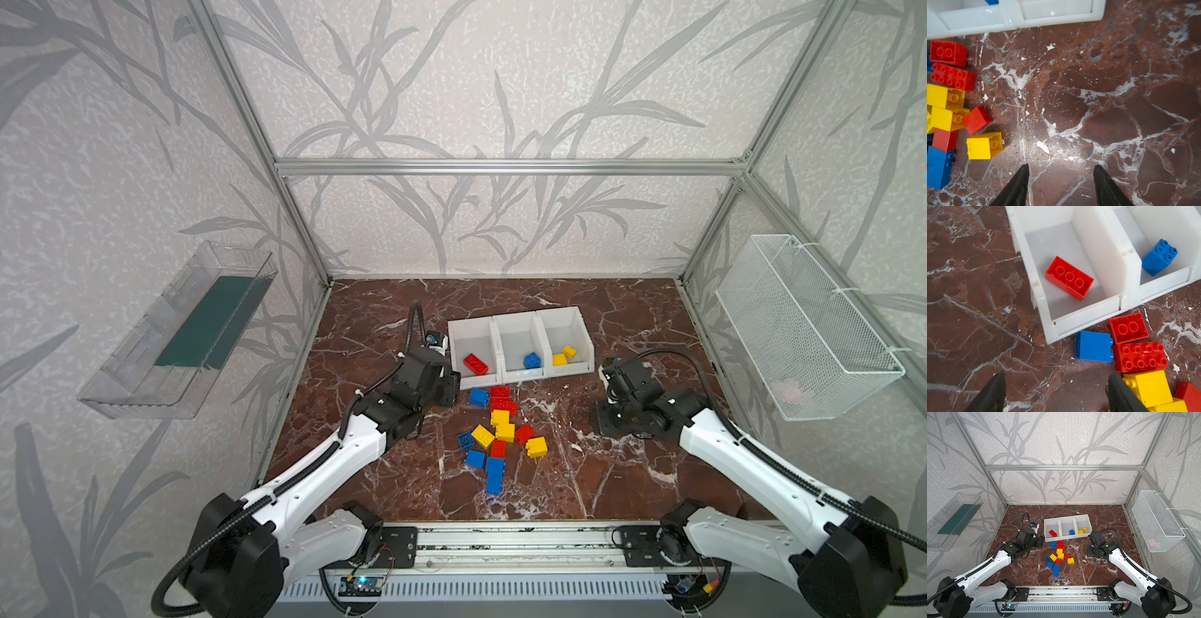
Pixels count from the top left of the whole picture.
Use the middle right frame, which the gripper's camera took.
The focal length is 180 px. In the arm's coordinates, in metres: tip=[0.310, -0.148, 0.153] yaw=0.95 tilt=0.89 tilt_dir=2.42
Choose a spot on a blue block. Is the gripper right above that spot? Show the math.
Blue block: at (1093, 349)
Going straight down, the gripper lands at: (1041, 374)
Gap right in the picture ≈ 0.062 m
Gap up in the picture ≈ 0.026 m
Picture right, in the arm's axes = (cos(yaw), sin(yaw)) = (cos(0.95), sin(0.95)) = (0.582, 0.813)
Picture up, in the arm's axes = (-sin(yaw), cos(yaw)) = (-0.813, 0.582)
Move = gap right × picture right + gap up × picture up = 0.062 × (0.582, 0.813) + 0.026 × (-0.813, 0.582) = (0.015, 0.066) m
Goal = tip + move = (0.310, -0.148) + (0.015, 0.066) = (0.325, -0.082) m
Length of the move = √(0.015² + 0.066²) = 0.068 m
Lined up (within 0.02 m)? 0.068 ≥ 0.02, so no
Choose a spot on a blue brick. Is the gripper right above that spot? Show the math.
Blue brick: at (1159, 256)
Going straight down, the gripper lands at: (1041, 374)
Gap right in the picture ≈ 0.170 m
Gap up in the picture ≈ 0.147 m
Picture right, in the arm's axes = (cos(yaw), sin(yaw)) = (cos(0.95), sin(0.95)) = (0.582, 0.813)
Picture up, in the arm's axes = (-sin(yaw), cos(yaw)) = (-0.813, 0.582)
Move = gap right × picture right + gap up × picture up = 0.170 × (0.582, 0.813) + 0.147 × (-0.813, 0.582) = (-0.021, 0.224) m
Goal = tip + move = (0.310, -0.148) + (-0.021, 0.224) = (0.289, 0.076) m
Length of the move = √((-0.021)² + 0.224²) = 0.225 m
Lined up (within 0.02 m)? 0.225 ≥ 0.02, so no
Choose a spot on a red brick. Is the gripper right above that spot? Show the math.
Red brick: at (1069, 277)
Going straight down, the gripper lands at: (1041, 374)
Gap right in the picture ≈ 0.038 m
Gap up in the picture ≈ 0.119 m
Picture right, in the arm's axes = (cos(yaw), sin(yaw)) = (cos(0.95), sin(0.95)) = (0.582, 0.813)
Picture up, in the arm's axes = (-sin(yaw), cos(yaw)) = (-0.813, 0.582)
Move = gap right × picture right + gap up × picture up = 0.038 × (0.582, 0.813) + 0.119 × (-0.813, 0.582) = (-0.075, 0.100) m
Goal = tip + move = (0.310, -0.148) + (-0.075, 0.100) = (0.235, -0.048) m
Length of the move = √((-0.075)² + 0.100²) = 0.125 m
Lined up (within 0.02 m)? 0.125 ≥ 0.02, so no
